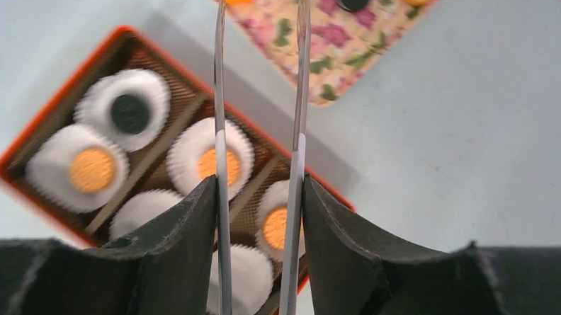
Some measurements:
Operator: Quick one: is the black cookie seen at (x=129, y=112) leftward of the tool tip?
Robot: Yep
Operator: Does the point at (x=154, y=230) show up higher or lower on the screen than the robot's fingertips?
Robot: Lower
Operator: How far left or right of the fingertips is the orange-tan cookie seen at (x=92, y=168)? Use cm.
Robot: 18.8 cm to the left
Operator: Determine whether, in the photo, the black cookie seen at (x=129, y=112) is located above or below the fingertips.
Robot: Above
